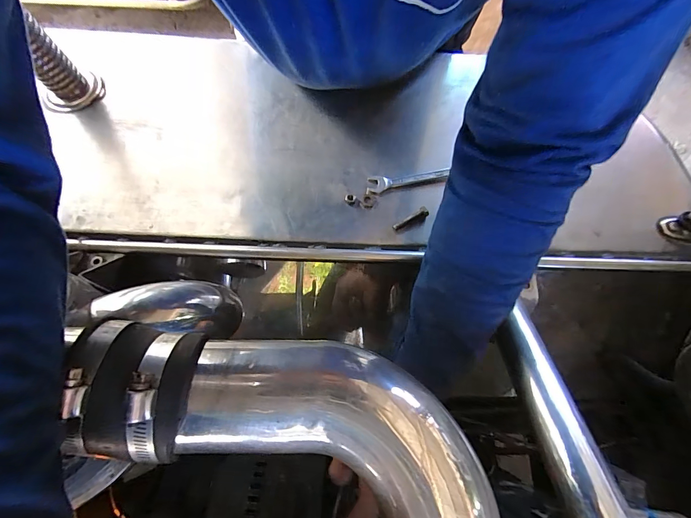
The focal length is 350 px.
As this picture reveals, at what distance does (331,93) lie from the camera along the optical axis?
1.549ft

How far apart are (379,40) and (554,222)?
8.29 inches

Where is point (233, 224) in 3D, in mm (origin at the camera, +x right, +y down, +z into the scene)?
(-129, -39, 401)

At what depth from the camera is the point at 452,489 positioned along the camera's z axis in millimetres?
180

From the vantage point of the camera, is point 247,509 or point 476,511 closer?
point 476,511

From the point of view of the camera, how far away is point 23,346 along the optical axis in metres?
0.135

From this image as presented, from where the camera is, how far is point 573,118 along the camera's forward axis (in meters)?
0.230

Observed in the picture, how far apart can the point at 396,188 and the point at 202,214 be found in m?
0.232

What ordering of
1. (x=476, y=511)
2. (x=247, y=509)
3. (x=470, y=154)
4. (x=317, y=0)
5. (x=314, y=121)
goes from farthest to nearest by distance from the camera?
1. (x=314, y=121)
2. (x=247, y=509)
3. (x=470, y=154)
4. (x=317, y=0)
5. (x=476, y=511)

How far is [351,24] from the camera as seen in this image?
282 millimetres

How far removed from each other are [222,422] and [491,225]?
0.765ft

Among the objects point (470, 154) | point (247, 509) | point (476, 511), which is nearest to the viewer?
point (476, 511)

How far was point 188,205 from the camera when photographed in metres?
0.407

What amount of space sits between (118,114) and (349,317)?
1.463ft

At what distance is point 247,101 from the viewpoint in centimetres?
46.9

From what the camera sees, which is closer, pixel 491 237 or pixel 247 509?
pixel 491 237

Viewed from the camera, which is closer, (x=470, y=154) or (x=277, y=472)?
(x=470, y=154)

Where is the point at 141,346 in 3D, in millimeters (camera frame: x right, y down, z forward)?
(-112, 48, 191)

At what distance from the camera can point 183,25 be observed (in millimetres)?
1763

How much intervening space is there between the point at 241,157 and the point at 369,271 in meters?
0.253

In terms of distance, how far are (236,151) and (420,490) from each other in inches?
15.94

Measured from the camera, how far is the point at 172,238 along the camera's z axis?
1.287 feet

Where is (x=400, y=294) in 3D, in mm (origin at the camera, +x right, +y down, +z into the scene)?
(85, 55, 532)
